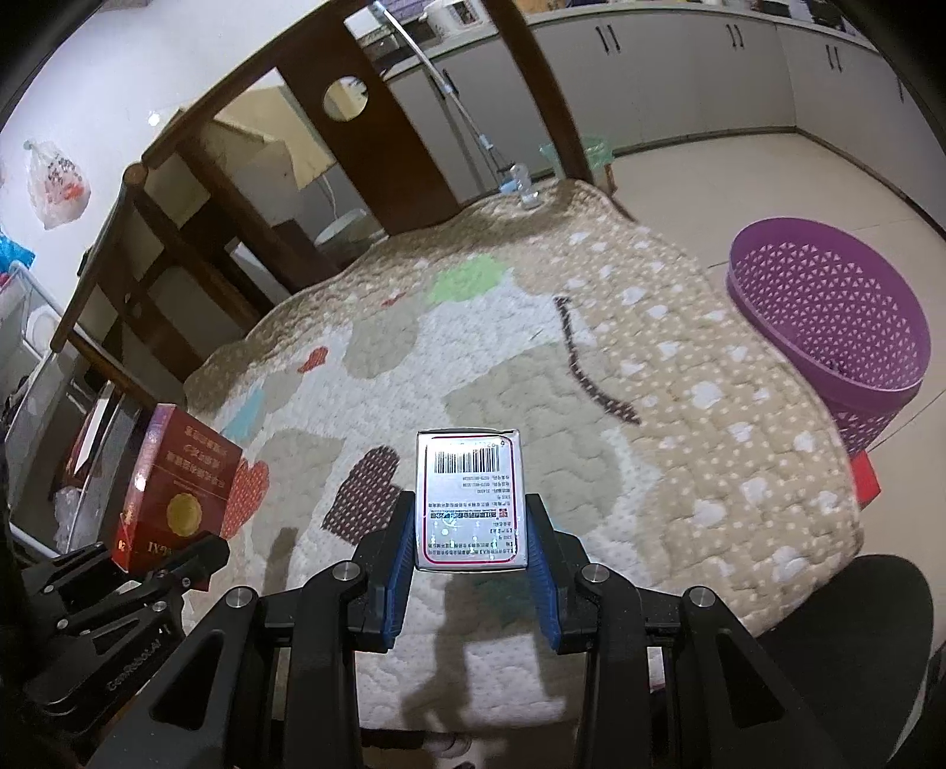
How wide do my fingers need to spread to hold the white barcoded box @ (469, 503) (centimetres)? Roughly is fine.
3
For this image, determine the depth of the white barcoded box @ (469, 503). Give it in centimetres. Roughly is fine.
11
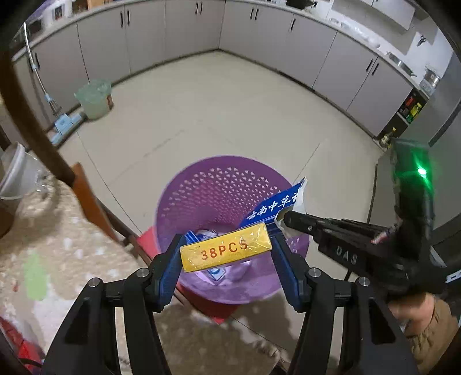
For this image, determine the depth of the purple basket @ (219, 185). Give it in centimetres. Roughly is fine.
33
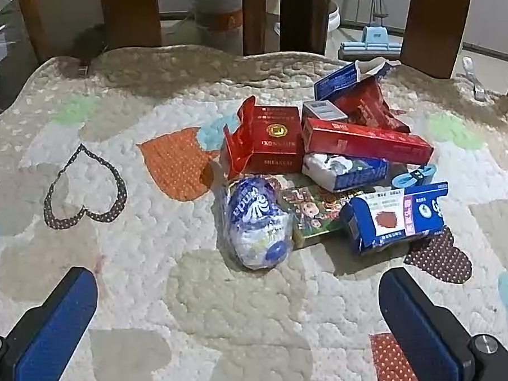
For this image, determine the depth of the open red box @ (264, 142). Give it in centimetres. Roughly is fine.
36
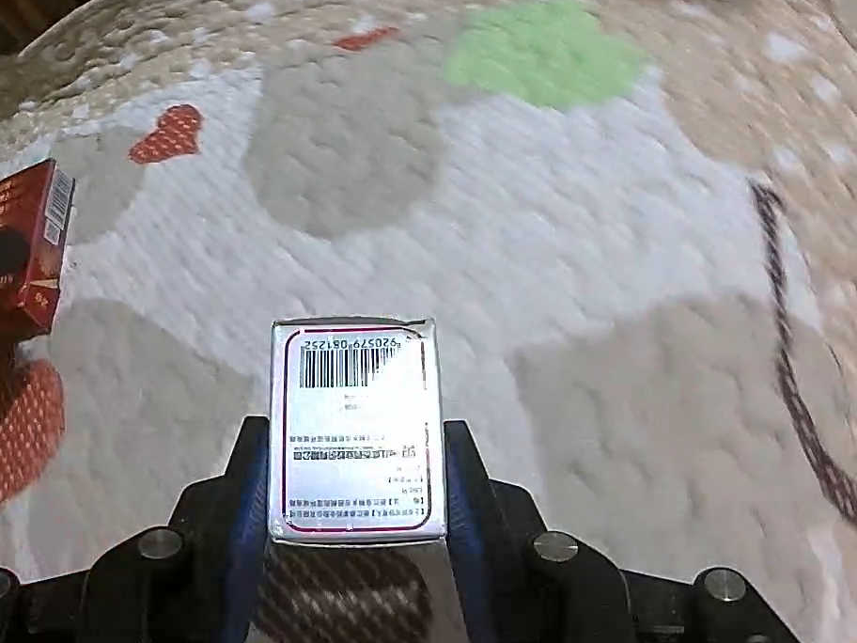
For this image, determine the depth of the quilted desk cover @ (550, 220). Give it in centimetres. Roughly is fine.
19
